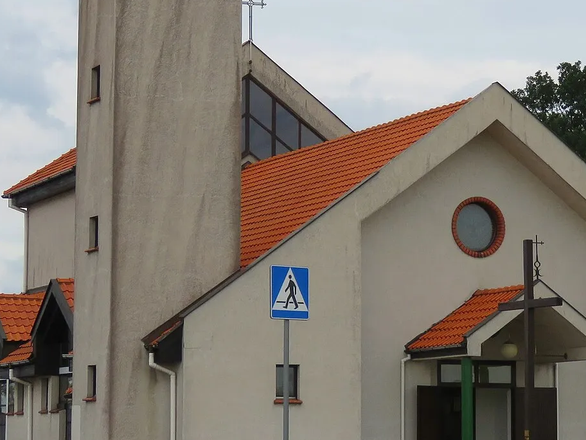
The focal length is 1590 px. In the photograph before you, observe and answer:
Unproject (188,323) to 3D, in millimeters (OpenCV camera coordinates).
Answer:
(-1748, 1740, 27045)

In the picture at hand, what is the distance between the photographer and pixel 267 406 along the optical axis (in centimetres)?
2775

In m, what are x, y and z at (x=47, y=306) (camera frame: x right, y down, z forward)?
(-4.81, 1.69, 31.78)

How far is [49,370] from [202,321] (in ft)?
19.2

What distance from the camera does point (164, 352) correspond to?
2724 cm

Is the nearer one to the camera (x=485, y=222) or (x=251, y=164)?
(x=485, y=222)

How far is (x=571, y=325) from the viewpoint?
28.7 meters

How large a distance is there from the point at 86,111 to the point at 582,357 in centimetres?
1019

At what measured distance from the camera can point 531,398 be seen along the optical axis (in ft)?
75.2

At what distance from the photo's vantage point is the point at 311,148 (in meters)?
35.3

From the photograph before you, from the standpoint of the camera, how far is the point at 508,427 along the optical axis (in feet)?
101

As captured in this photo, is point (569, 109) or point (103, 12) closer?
point (103, 12)

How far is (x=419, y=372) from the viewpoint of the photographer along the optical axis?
29837 mm

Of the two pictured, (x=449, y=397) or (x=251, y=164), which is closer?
(x=449, y=397)

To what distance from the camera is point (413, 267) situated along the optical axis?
30053mm

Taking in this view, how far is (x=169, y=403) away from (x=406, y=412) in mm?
4772

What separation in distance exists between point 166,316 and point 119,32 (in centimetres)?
503

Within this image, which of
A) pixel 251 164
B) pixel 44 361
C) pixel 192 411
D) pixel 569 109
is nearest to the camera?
pixel 192 411

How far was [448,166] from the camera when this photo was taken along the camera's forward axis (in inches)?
1204

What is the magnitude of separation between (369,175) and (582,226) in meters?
5.55

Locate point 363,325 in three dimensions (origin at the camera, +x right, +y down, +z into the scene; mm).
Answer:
(1299, 1947, 29368)

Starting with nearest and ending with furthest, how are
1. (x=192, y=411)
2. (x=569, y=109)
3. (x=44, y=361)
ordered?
(x=192, y=411)
(x=44, y=361)
(x=569, y=109)

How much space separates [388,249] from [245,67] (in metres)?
14.3
